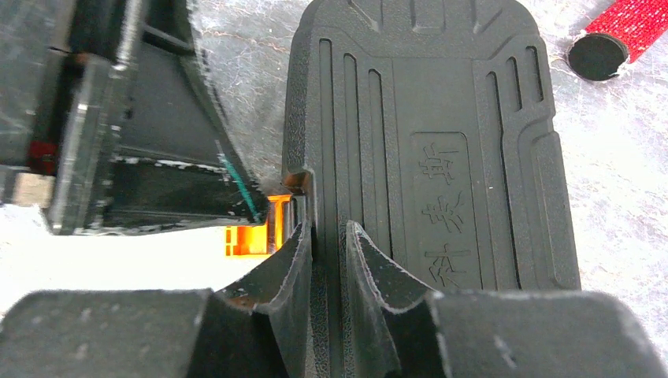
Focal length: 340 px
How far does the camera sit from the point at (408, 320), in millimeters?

approx. 42 millimeters

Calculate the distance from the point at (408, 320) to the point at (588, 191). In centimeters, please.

approx. 26.2 centimeters

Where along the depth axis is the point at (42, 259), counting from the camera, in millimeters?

approx. 199 millimeters

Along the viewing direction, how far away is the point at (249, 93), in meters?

approx. 0.228 meters

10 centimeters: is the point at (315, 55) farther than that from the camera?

yep

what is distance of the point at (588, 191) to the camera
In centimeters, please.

approx. 23.9 centimeters

